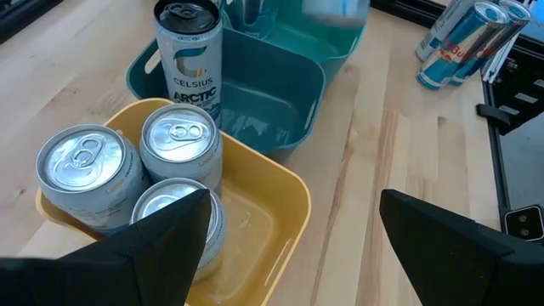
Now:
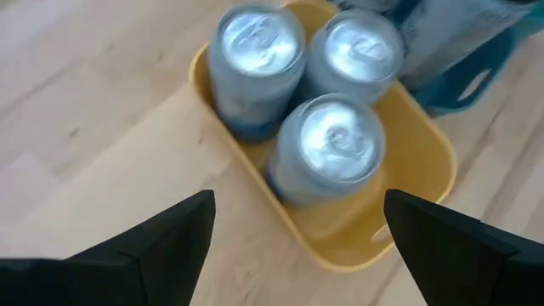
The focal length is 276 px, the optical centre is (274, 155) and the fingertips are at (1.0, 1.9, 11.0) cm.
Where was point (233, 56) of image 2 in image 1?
[60, 182]
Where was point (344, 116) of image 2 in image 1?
[178, 195]
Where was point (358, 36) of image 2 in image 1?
[173, 126]
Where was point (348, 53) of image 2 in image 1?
[169, 141]
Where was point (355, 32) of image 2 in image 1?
[169, 123]
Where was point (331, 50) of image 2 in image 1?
[153, 144]
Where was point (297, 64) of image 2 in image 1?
[126, 165]
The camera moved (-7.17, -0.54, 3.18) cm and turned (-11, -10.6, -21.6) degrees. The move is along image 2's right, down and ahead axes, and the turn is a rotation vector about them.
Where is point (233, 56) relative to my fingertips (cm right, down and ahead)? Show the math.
Same point in image 1: (60, 182)
Lens distortion: small
Corrected for the turn = (60, 182) rotated by (11, 10.6, 21.6) degrees = (141, 65)
Disparity in x = 141 − 233 = -92 px
Pixels from centre = 141 − 274 = -133 px
Depth = (focal length × move right − pixels from centre × move ahead) / disparity = (276 × (-7.17) − (-133) × 3.18) / (-92) = (-1978.92 − (-422.94)) / (-92) = -1555.98 / (-92) = 16.9 cm
Right of the camera = (x − centre x) × depth / focal length = (233 − 274) × 16.9 / 276 = -2.5 cm
Down from the camera = (y − centre y) × depth / focal length = (56 − 155) × 16.9 / 276 = -6.1 cm
From the fingertips = (right, down, depth) − fingertips = (-2.5, -6.1, 16.9) − (1.0, 1.9, 11.0) = (-3.5, -8.0, 5.9) cm
Would closing now pinch that exact spot? no
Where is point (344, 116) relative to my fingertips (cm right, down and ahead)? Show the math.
Same point in image 1: (178, 195)
Lens distortion: small
Corrected for the turn = (178, 195) rotated by (11, 10.6, 21.6) degrees = (233, 115)
Disparity in x = 233 − 344 = -111 px
Pixels from centre = 233 − 274 = -41 px
Depth = (focal length × move right − pixels from centre × move ahead) / disparity = (276 × (-7.17) − (-41) × 3.18) / (-111) = (-1978.92 − (-130.38)) / (-111) = -1848.54 / (-111) = 16.7 cm
Right of the camera = (x − centre x) × depth / focal length = (344 − 274) × 16.7 / 276 = 4.2 cm
Down from the camera = (y − centre y) × depth / focal length = (116 − 155) × 16.7 / 276 = -2.4 cm
From the fingertips = (right, down, depth) − fingertips = (4.2, -2.4, 16.7) − (1.0, 1.9, 11.0) = (3.2, -4.3, 5.7) cm
Would closing now pinch that exact spot? no
